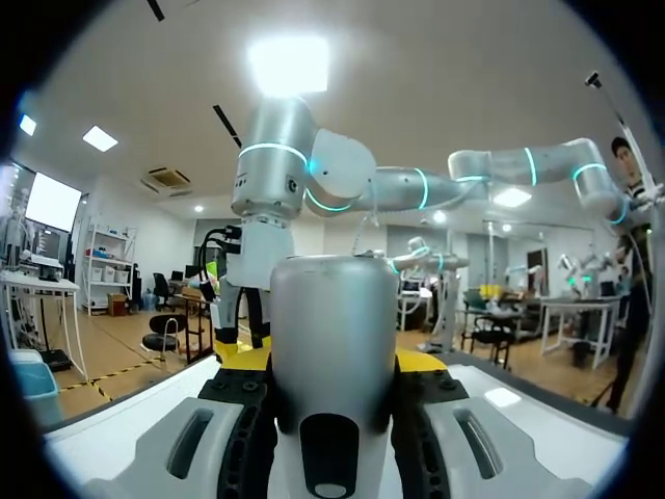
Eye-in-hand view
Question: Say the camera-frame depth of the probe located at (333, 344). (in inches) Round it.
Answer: 3 inches

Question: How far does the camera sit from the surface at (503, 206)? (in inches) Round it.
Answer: 138 inches

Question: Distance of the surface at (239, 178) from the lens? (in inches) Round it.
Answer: 10 inches

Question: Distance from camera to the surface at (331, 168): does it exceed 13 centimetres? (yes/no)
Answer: Yes

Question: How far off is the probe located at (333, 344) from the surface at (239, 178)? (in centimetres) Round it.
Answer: 25 centimetres

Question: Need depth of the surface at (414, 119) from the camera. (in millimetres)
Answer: 1897 millimetres

